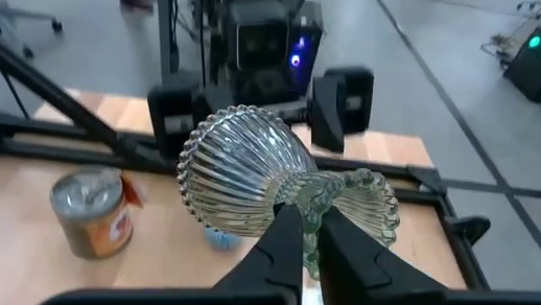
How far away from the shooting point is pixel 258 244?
76 millimetres

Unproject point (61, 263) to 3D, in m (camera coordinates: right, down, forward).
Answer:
(-0.254, 0.135, 0.411)

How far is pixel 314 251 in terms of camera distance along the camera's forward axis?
97 millimetres

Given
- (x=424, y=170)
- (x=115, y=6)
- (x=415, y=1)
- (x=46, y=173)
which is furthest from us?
(x=415, y=1)

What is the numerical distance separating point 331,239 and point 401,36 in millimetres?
3790

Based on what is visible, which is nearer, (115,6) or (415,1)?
(115,6)

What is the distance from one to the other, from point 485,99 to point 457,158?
971mm

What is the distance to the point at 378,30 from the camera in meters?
3.440

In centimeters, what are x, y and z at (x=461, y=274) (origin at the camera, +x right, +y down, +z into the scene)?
(28.2, 18.0, 48.2)

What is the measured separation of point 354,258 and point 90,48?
261.6 cm

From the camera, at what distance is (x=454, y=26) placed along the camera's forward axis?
387.0cm

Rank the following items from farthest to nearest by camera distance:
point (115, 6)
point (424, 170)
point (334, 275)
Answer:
point (115, 6) > point (424, 170) > point (334, 275)

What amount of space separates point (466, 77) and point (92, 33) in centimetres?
302.4

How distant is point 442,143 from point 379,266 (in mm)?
2365

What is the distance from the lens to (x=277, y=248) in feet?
0.241

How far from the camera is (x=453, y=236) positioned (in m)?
0.515

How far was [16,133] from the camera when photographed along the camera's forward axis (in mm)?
541

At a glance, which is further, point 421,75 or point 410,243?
point 421,75

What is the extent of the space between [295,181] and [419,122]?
2405mm

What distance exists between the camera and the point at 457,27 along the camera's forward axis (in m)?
3.859

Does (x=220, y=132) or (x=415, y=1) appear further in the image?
(x=415, y=1)

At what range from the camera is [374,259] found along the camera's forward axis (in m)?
0.069

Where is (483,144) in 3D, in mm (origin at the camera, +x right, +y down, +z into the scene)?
(1429, -52, 2219)
